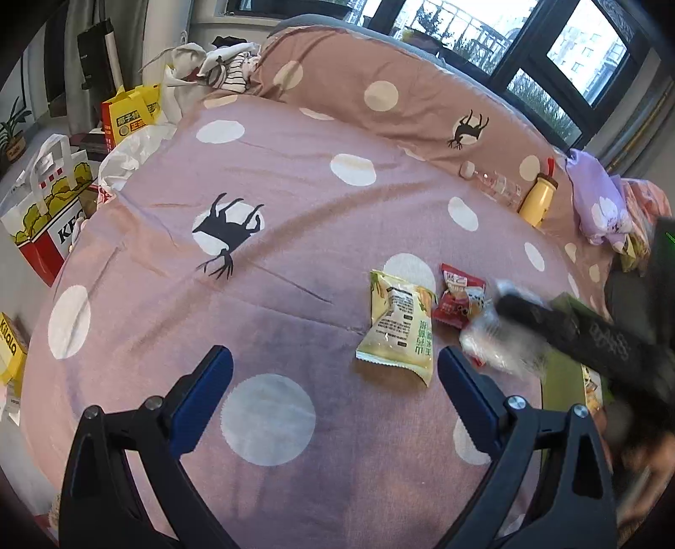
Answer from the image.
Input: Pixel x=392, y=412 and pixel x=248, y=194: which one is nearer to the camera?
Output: Pixel x=392, y=412
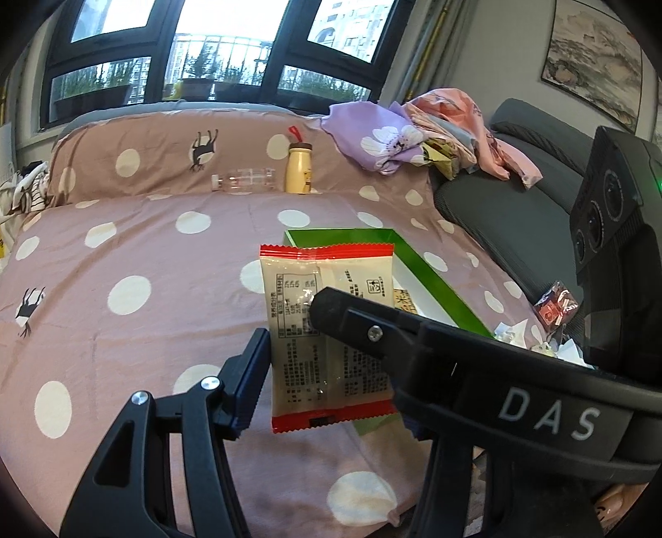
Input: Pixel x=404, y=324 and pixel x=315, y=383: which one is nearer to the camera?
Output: Pixel x=404, y=324
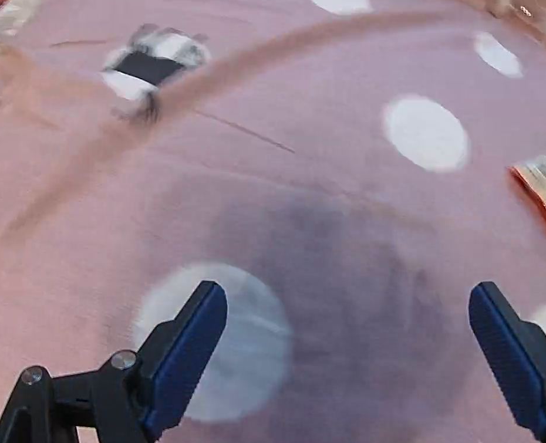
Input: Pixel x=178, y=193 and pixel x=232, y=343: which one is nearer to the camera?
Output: Pixel x=232, y=343
